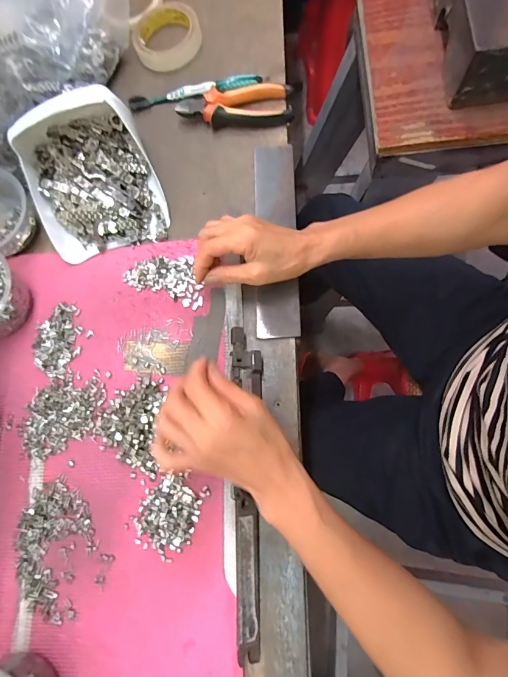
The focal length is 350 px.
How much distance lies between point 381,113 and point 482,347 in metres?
0.338

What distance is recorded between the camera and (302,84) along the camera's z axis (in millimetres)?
1289

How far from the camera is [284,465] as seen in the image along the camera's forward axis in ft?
0.969

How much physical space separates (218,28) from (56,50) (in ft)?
0.752

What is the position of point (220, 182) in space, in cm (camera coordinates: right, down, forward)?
(-4.4, -20.5, 45.5)

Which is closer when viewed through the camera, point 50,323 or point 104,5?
point 50,323

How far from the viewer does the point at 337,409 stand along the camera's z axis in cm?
60.9

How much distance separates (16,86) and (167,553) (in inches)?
22.40

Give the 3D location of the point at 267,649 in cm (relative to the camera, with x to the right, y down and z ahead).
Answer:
(1.3, 29.2, 34.0)

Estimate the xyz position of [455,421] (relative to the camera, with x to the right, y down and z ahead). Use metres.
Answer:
(0.239, 0.098, 0.426)

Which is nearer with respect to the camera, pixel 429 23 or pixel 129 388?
pixel 129 388

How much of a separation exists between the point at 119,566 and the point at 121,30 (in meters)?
0.725

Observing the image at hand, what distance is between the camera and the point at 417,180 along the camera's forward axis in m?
0.534

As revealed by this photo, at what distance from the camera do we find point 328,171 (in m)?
0.942

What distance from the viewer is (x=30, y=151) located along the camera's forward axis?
447 mm

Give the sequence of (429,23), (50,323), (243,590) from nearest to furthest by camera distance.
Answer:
1. (243,590)
2. (50,323)
3. (429,23)

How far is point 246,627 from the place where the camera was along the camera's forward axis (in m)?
0.336

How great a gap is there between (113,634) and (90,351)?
288 mm

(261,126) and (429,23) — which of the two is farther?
(429,23)

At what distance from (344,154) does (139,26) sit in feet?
1.766

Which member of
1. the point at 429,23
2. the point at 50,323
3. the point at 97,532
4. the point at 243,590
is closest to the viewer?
the point at 243,590

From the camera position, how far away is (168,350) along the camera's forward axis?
405 millimetres

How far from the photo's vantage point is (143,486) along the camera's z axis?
37.9 centimetres
